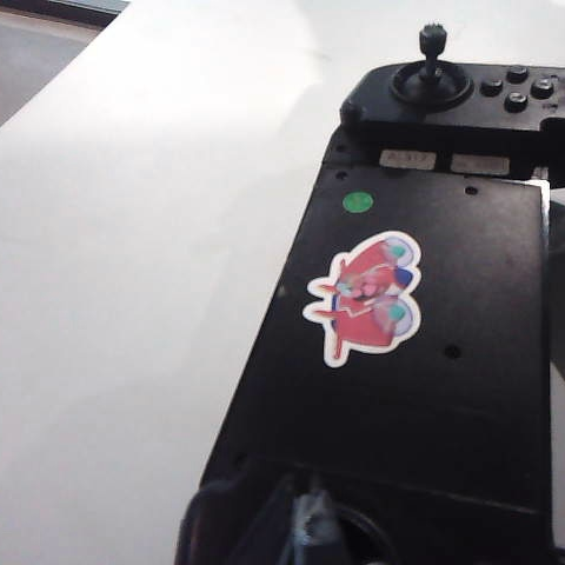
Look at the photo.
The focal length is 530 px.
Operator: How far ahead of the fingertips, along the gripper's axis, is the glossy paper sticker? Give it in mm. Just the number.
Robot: 66
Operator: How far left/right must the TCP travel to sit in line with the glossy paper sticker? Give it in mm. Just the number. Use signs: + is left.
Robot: -14
